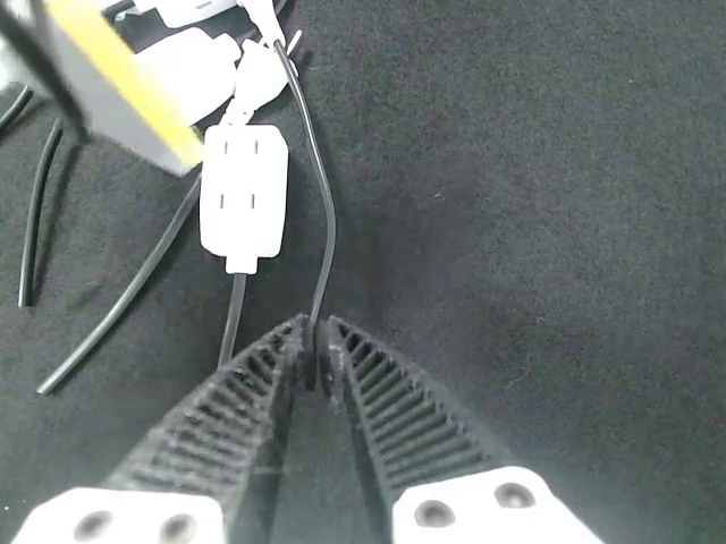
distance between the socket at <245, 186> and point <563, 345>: 13.2 centimetres
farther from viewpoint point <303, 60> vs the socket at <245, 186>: Point <303, 60>
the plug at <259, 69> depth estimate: 21.3 centimetres
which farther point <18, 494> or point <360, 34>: Point <360, 34>
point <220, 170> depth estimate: 19.4 centimetres
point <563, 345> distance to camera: 19.2 centimetres
